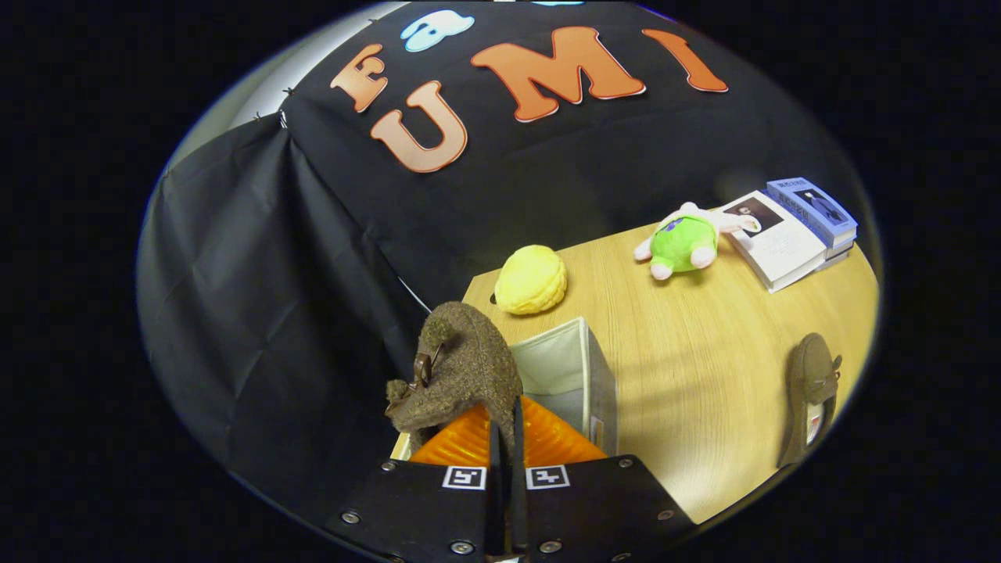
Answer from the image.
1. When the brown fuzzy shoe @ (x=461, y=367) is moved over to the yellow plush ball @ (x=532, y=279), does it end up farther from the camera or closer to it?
Farther.
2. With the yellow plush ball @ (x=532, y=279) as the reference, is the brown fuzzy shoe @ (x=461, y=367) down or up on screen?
Down.
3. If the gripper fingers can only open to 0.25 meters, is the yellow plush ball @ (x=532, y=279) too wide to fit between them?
Nope.
